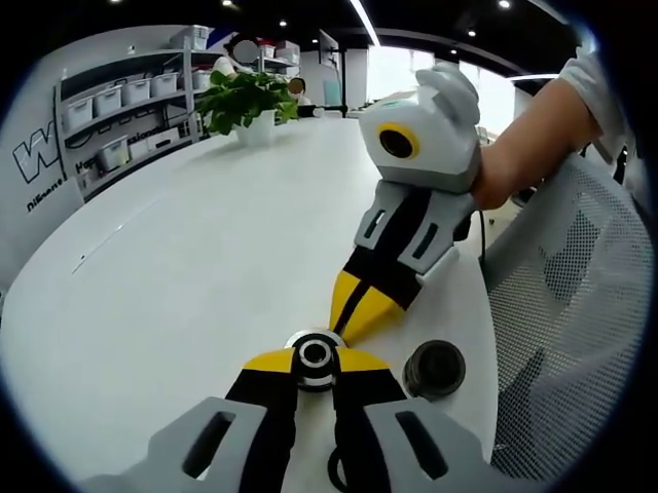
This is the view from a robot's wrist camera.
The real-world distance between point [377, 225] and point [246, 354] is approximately 136 mm.
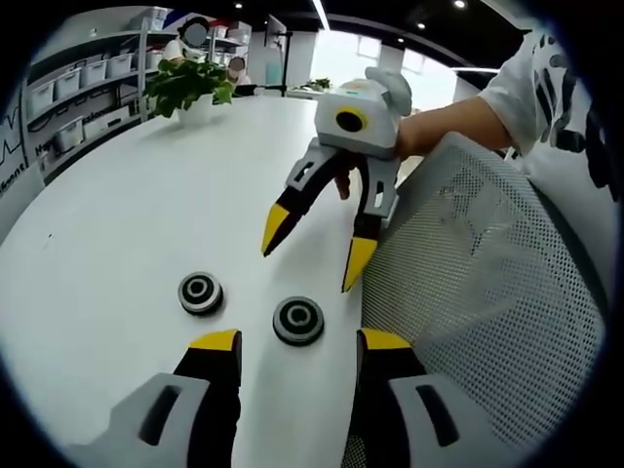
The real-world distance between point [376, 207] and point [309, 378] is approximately 155 mm.
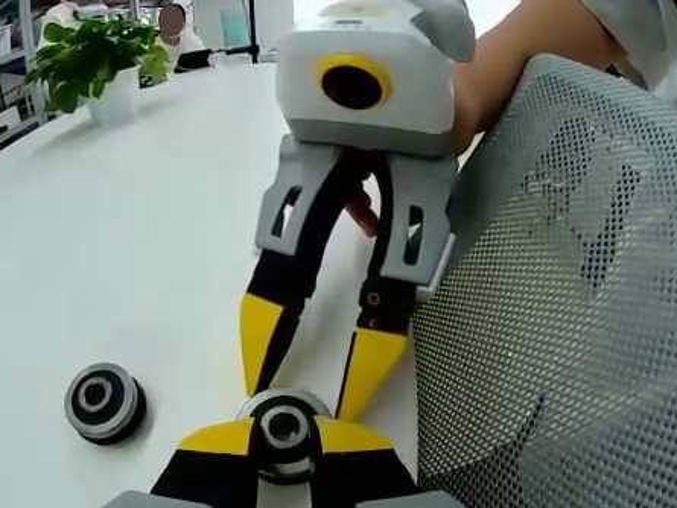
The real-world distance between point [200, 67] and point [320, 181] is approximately 1897 mm.
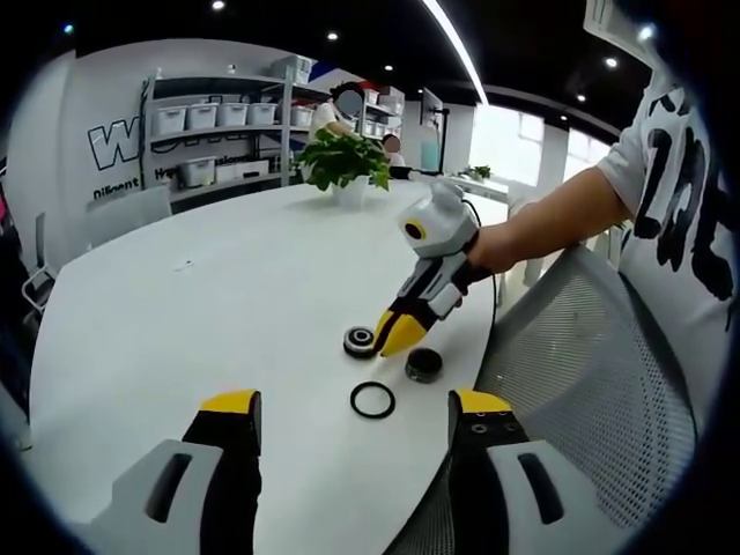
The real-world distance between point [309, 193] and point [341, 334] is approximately 991 mm.
